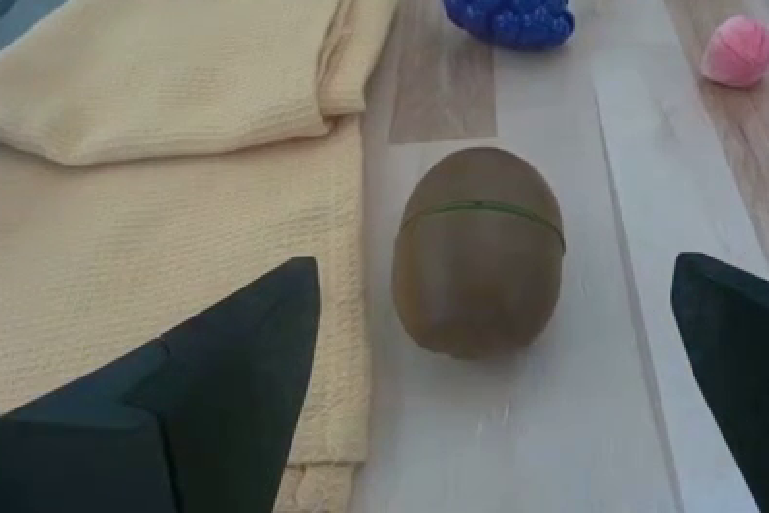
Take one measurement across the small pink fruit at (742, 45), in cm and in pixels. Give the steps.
True size ≈ 2.7 cm
Edge pixels: (729, 86), (751, 19)
Size in the image = √((751 - 729)² + (86 - 19)²) = 71 px
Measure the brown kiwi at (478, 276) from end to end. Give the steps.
True size ≈ 6.3 cm
Edge pixels: (478, 148), (478, 359)
Size in the image = 359 - 148 = 211 px
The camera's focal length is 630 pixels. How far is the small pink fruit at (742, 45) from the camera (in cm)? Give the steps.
Depth = focal length × true size / size in the image = 630 × 2.7 / 71 = 24.0 cm
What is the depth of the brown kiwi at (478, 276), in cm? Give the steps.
Depth = focal length × true size / size in the image = 630 × 6.3 / 211 = 18.8 cm
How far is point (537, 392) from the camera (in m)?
0.19
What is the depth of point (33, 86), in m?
0.28
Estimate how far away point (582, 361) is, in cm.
19.2
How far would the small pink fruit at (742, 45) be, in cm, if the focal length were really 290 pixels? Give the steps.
Depth = focal length × true size / size in the image = 290 × 2.7 / 71 = 11.0 cm
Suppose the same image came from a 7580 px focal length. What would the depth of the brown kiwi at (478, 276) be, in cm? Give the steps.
Depth = focal length × true size / size in the image = 7580 × 6.3 / 211 = 226.3 cm
